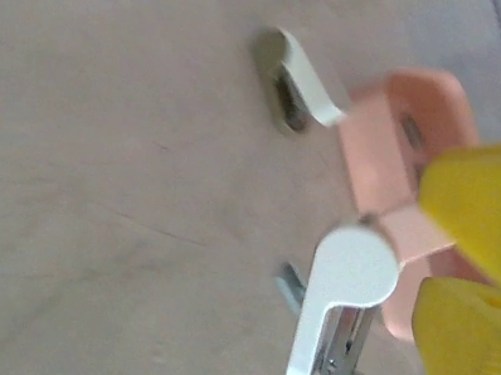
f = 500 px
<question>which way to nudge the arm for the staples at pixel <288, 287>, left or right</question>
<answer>Right, that's it.</answer>
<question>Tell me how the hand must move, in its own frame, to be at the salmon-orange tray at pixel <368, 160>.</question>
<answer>Using the gripper's own axes, the move from the fingertips to the salmon-orange tray at pixel <368, 160> is 4.6 inches to the right, 3.7 inches down and 8.3 inches forward.</answer>
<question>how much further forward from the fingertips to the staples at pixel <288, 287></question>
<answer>Close to 5.5 inches.</answer>
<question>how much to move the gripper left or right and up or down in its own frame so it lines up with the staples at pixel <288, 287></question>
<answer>Aligning the claw with the staples at pixel <288, 287> in the end effector's frame takes 2.2 inches to the right and 5.3 inches down.</answer>
